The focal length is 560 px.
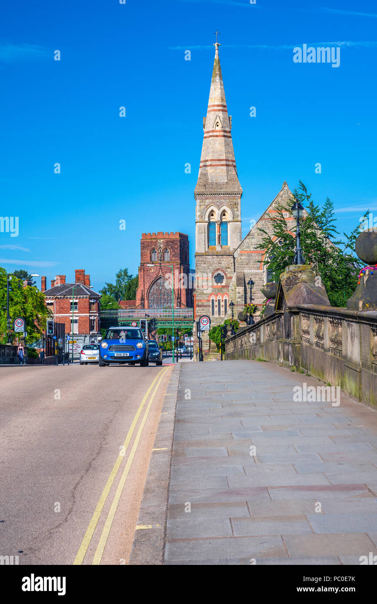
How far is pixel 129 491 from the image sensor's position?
549 centimetres

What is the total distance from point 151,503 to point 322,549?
1.55m

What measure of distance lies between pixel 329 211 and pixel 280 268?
11.7 ft

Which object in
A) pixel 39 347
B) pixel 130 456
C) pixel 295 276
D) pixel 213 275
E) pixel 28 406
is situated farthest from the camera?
pixel 39 347

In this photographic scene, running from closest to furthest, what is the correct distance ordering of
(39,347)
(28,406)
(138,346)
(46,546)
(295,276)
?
1. (46,546)
2. (28,406)
3. (295,276)
4. (138,346)
5. (39,347)

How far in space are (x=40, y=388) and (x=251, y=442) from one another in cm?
790

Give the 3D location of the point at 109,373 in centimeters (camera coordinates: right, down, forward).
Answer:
(-239, 217, 1691)

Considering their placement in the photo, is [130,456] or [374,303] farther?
[374,303]

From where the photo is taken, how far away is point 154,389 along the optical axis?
12.9m

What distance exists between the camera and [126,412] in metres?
9.64

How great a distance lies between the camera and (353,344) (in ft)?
27.6

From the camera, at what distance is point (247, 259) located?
181ft

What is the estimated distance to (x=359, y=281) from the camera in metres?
9.03

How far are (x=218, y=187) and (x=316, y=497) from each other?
55.7 meters

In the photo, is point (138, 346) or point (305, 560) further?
point (138, 346)

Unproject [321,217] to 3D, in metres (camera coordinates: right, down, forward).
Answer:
(6.33, -4.04, 26.66)

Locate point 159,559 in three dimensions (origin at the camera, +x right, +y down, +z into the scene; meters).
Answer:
(-0.18, 1.64, 3.56)

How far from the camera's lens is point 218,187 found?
58.4 m

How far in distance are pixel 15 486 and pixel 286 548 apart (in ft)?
9.85

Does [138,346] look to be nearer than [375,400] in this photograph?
No

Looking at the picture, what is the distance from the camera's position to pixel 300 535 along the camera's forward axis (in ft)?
12.6

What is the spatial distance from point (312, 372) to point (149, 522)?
779cm

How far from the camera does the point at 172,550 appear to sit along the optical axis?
367 cm
